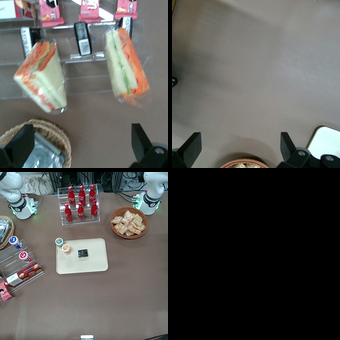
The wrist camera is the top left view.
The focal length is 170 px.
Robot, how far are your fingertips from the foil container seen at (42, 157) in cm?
about 40.2 cm
